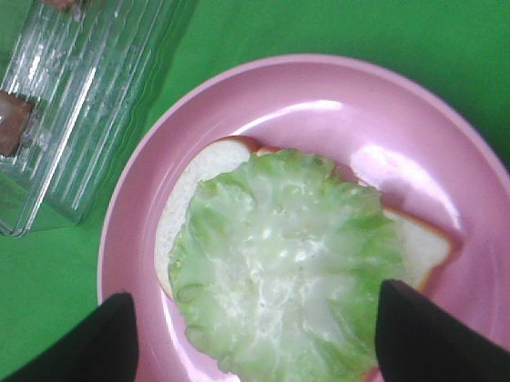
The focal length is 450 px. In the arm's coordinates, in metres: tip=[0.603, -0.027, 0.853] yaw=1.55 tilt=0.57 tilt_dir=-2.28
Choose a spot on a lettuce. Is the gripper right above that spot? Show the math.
Lettuce: at (288, 270)
Spot straight below the gripper: (335, 269)
Offset right in the picture ~ -0.022 m
Offset up in the picture ~ -0.002 m
Picture right, in the arm's axes = (cos(yaw), sin(yaw)) = (cos(1.55), sin(1.55)) = (0.021, 1.000)
Picture up, in the arm's axes = (-sin(yaw), cos(yaw)) = (-1.000, 0.021)
Move = offset right * picture right + offset up * picture up = -0.022 * (0.021, 1.000) + (-0.002) * (-1.000, 0.021) = (0.002, -0.022) m
New position = tip + move = (0.603, -0.027) + (0.002, -0.022) = (0.605, -0.049) m
Distance to move = sqrt(0.002**2 + (-0.022)**2) = 0.022 m
Lined up (within 0.02 m)? 0.022 >= 0.02, so no
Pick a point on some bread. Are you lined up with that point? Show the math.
Bread: at (411, 244)
Spot straight below the gripper: (335, 269)
Offset right in the picture ~ 0.031 m
Offset up in the picture ~ 0.013 m
Picture right, in the arm's axes = (cos(yaw), sin(yaw)) = (cos(1.55), sin(1.55)) = (0.021, 1.000)
Picture up, in the arm's axes = (-sin(yaw), cos(yaw)) = (-1.000, 0.021)
Move = offset right * picture right + offset up * picture up = 0.031 * (0.021, 1.000) + 0.013 * (-1.000, 0.021) = (-0.012, 0.031) m
New position = tip + move = (0.603, -0.027) + (-0.012, 0.031) = (0.591, 0.004) m
Distance to move = sqrt((-0.012)**2 + 0.031**2) = 0.033 m
Lined up (within 0.02 m)? 0.033 >= 0.02, so no
